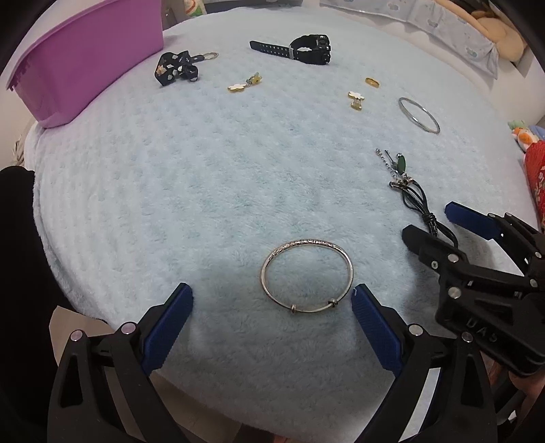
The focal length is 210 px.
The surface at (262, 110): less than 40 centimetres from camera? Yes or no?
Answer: Yes.
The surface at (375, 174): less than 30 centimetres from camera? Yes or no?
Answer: Yes.
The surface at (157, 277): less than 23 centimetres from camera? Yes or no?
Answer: Yes.
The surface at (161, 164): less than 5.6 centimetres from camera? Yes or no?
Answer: No.
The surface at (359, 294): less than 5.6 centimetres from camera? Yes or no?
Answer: No.
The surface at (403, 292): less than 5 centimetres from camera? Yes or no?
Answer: No.
